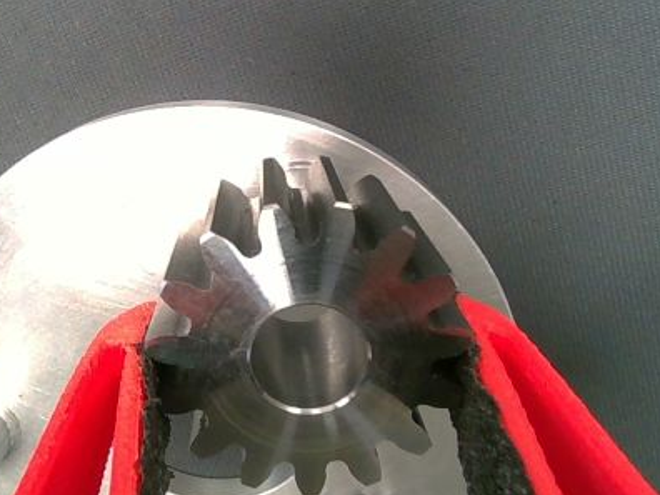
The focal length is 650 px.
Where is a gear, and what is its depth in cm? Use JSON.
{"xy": [314, 292], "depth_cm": 7.9}
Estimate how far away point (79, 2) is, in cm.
13.2
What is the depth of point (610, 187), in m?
0.136
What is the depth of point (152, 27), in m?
0.132
